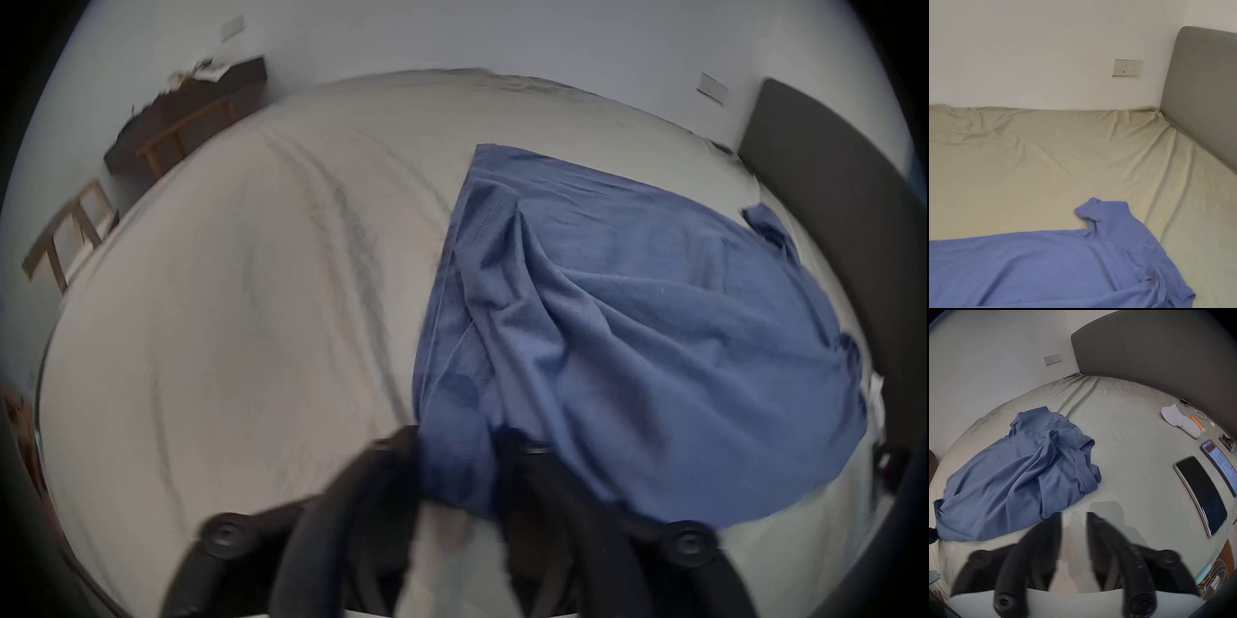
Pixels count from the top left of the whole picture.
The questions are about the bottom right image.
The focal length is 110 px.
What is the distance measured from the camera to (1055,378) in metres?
0.980

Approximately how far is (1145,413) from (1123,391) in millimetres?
221

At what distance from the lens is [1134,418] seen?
28.3 cm

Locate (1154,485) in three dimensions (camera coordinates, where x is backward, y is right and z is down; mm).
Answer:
(-162, 118, 35)

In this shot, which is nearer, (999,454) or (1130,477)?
(1130,477)

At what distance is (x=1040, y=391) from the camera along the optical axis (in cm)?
76.2

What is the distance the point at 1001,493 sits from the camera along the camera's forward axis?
6.68 inches

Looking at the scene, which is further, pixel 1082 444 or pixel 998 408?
pixel 998 408

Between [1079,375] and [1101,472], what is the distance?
1.135 metres

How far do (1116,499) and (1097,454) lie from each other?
0.099m

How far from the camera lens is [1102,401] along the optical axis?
0.388 m

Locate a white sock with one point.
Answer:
(1179, 420)

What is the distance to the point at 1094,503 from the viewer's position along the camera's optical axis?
16.5 centimetres

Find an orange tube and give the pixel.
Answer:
(1198, 424)

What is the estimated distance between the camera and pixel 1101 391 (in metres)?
0.469

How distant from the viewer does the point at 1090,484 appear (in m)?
0.171

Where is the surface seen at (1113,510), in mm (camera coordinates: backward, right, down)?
(-153, 45, 67)

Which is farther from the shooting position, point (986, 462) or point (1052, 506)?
point (986, 462)

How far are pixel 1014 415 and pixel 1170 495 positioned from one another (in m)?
0.696
